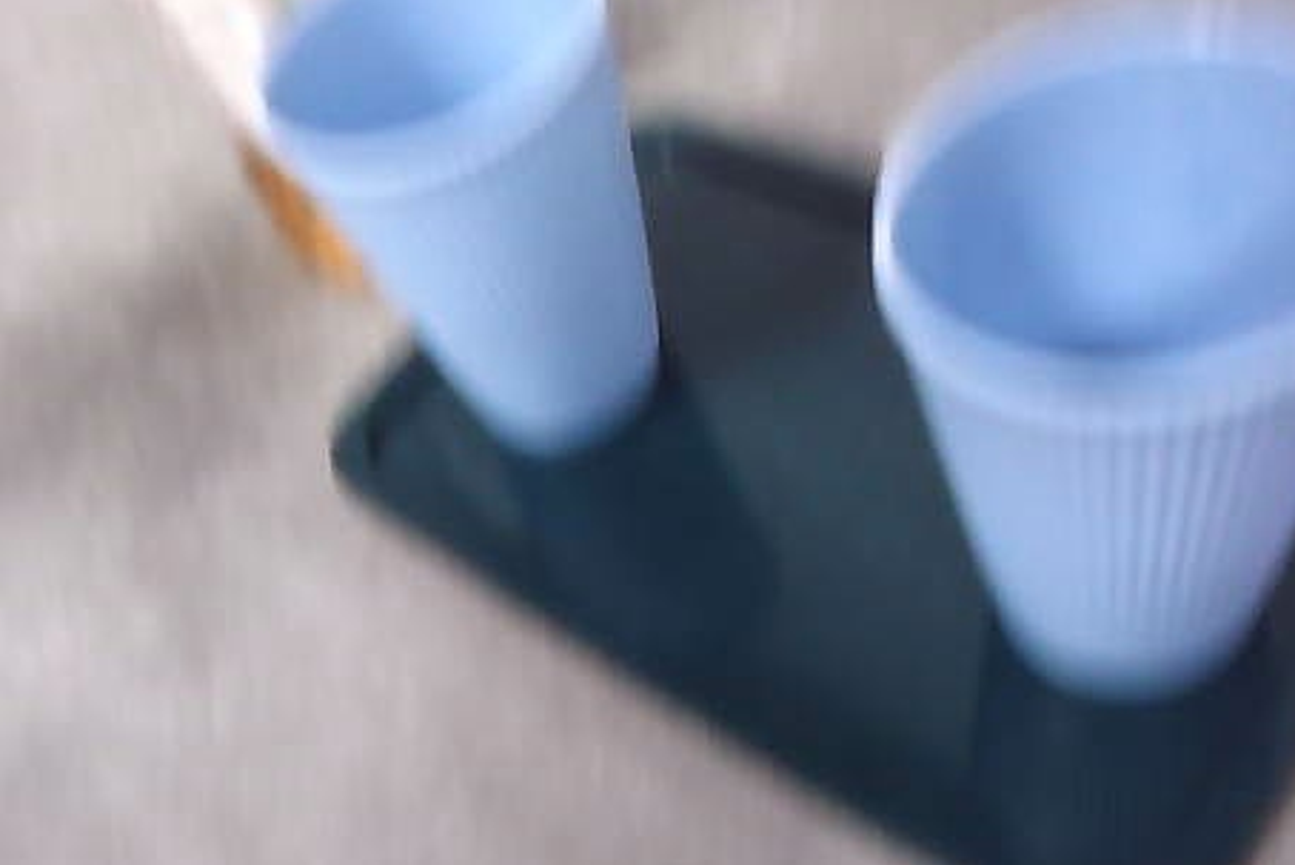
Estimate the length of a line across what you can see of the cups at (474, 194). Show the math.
True size ≈ 7.2 cm
Edges: (331, 219), (635, 168)
Apparent size = sqrt((635 - 331)^2 + (219 - 168)^2) = 308 px
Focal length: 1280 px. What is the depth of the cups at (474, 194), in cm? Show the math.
Depth = focal length * true size / apparent size = 1280 * 7.2 / 308 = 29.9 cm
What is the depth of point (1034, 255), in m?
0.258
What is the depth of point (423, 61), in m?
0.324
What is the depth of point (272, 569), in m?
0.375
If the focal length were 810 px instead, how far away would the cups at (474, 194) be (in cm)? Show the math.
Depth = focal length * true size / apparent size = 810 * 7.2 / 308 = 18.9 cm
